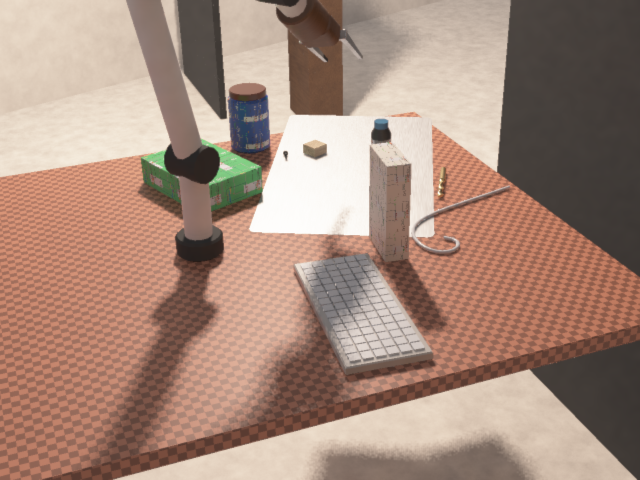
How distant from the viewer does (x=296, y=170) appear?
1.877 meters

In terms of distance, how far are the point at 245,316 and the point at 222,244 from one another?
208mm

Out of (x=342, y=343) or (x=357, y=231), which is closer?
(x=342, y=343)

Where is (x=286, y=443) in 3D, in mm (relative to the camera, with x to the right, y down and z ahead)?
(-79, 481, 2149)

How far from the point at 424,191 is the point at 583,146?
0.433 metres

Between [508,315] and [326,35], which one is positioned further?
[326,35]

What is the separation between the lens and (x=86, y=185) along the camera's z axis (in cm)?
183.3

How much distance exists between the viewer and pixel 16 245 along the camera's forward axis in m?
1.616

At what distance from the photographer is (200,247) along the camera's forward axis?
153.5 centimetres

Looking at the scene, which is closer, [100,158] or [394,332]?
[394,332]

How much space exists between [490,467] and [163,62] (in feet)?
4.010

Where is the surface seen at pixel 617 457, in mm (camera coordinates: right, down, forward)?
(680, 497, 2077)

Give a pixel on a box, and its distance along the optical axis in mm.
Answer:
[389,201], 1484 mm

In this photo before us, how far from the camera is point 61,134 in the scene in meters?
3.905

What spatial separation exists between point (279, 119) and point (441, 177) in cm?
228.2

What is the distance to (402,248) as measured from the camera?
1.533 metres

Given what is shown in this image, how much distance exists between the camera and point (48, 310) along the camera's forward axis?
142.7 cm

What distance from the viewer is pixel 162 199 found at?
1.770m
